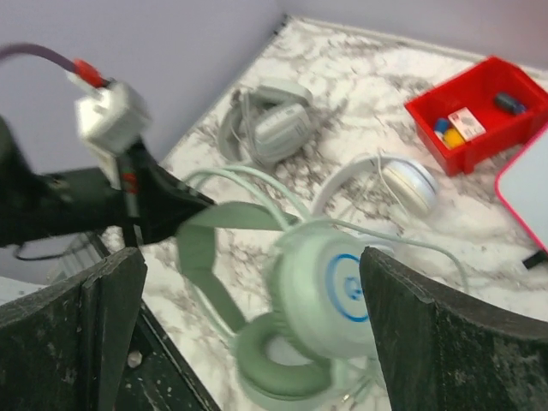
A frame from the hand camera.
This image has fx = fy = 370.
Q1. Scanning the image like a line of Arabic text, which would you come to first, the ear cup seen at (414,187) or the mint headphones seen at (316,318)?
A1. The ear cup

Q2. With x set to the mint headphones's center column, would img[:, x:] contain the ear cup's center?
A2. Yes

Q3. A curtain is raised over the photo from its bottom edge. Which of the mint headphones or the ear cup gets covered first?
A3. The mint headphones

